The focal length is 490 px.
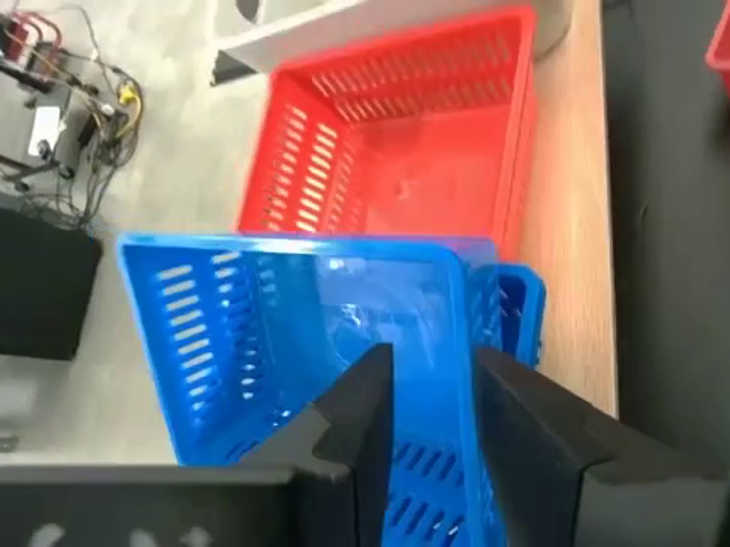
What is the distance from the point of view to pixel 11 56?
2.954m

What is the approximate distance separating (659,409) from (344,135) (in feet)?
0.880

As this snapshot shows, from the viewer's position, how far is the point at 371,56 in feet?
0.812

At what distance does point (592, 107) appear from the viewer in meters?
0.232

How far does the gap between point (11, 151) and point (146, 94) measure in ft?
3.977

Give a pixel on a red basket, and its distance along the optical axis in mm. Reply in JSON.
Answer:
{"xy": [385, 152], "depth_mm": 309}

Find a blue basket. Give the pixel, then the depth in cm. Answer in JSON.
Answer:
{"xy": [279, 335], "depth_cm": 24.8}

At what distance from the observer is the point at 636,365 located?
31.7 cm

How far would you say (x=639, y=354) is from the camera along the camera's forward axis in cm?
31.8

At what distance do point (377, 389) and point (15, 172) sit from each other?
3.816m

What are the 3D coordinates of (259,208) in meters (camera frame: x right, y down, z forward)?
(-0.058, -0.036, 0.276)

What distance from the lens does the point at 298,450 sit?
0.203 ft

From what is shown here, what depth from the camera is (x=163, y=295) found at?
0.203 m

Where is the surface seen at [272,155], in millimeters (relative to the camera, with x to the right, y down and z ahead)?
(-52, -67, 282)

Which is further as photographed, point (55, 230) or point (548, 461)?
point (55, 230)

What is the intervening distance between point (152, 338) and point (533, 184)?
0.606 feet

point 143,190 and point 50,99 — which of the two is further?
point 50,99

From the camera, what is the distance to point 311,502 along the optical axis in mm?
39
